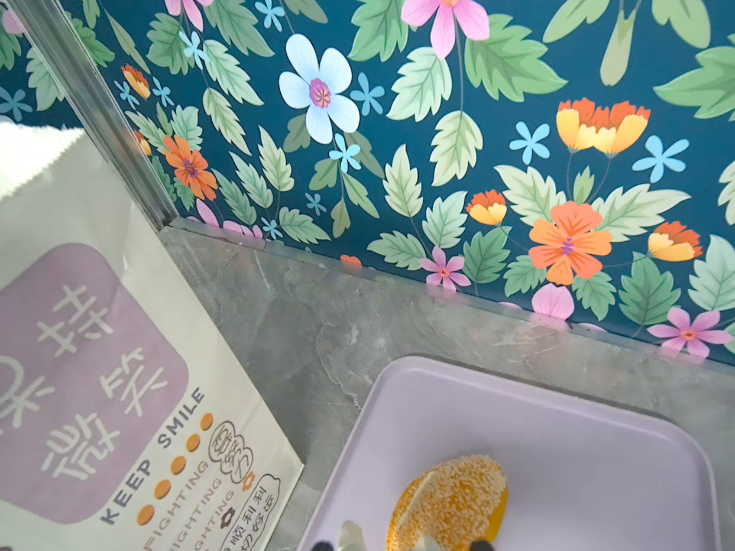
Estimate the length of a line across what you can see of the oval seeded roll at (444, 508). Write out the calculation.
True size: about 7.6 cm
Opposite edges: (394, 510), (505, 507)
Size in pixels = sqrt((505 - 394)^2 + (510 - 507)^2) = 111 px
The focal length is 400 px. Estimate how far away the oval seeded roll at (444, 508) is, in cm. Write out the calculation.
Depth = focal length * true size / size in pixels = 400 * 7.6 / 111 = 27.4 cm
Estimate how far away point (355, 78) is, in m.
0.353
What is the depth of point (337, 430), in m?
0.356
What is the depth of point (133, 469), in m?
0.170
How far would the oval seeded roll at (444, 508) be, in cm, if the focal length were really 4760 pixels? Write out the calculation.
Depth = focal length * true size / size in pixels = 4760 * 7.6 / 111 = 325.9 cm
